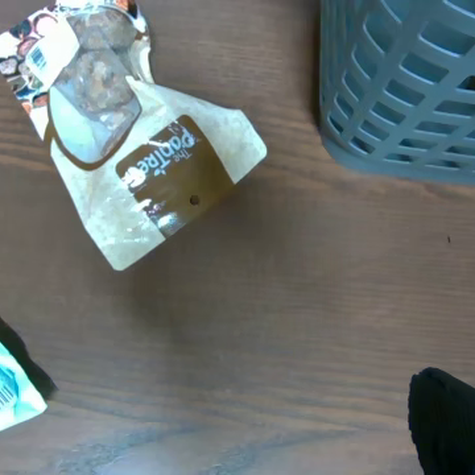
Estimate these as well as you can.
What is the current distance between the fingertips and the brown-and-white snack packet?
9.4 inches

